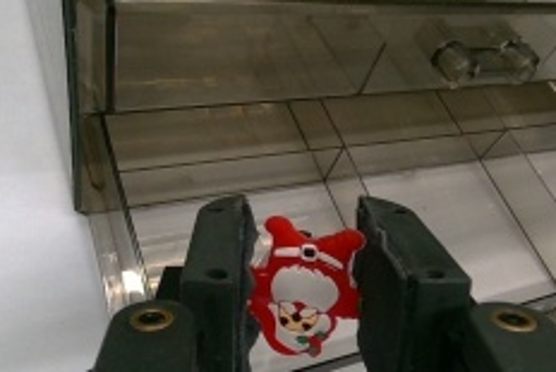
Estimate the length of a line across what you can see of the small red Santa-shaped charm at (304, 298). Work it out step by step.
Physical span ≈ 2.2 cm
Edges: (300, 353), (309, 238)
Span in the image = √((309 - 300)² + (353 - 238)²) = 115 px
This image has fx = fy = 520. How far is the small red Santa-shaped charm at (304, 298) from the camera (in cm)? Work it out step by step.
Depth = focal length × physical span / span in the image = 520 × 2.2 / 115 = 9.9 cm
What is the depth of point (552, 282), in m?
0.184
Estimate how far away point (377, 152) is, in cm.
19.3
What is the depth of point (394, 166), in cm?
19.3
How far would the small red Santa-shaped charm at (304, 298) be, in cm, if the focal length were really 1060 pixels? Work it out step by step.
Depth = focal length × physical span / span in the image = 1060 × 2.2 / 115 = 20.3 cm
